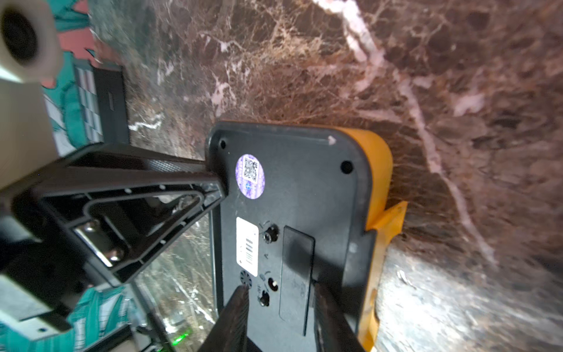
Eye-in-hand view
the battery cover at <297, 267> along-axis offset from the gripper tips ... 0.7 cm
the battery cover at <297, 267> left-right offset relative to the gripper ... right: 0.9 cm
